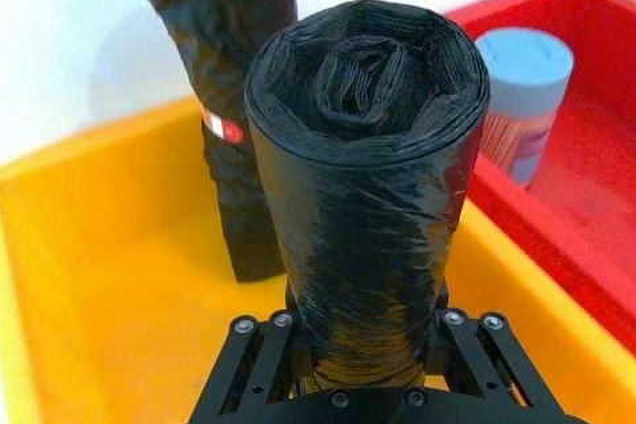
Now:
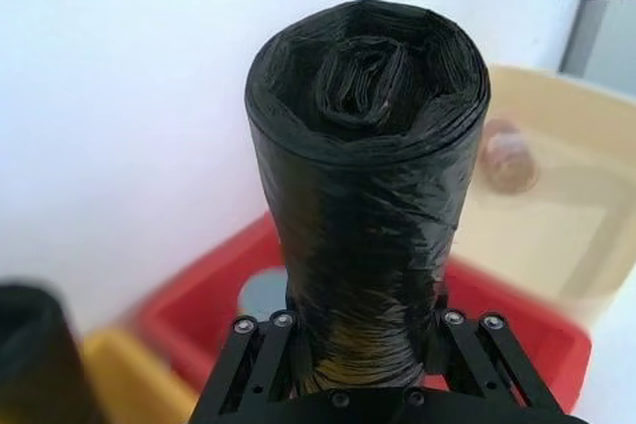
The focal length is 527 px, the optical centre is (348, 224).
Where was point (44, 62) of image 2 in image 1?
out of view
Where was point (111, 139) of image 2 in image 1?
out of view
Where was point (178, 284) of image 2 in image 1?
hidden
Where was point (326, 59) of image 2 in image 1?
moved
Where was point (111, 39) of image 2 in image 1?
out of view
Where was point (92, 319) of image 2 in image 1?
hidden
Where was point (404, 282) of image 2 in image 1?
on the gripper
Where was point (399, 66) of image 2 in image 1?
moved
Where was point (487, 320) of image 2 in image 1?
on the gripper
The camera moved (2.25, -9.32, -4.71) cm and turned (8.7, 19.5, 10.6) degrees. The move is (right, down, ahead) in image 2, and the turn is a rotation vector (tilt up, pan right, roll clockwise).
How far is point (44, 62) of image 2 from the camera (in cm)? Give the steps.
In image 1: out of view, so can't triangulate
Depth by eye ~ 22.3 cm
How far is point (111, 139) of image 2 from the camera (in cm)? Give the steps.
In image 1: out of view, so can't triangulate
Depth by eye ~ 26.5 cm
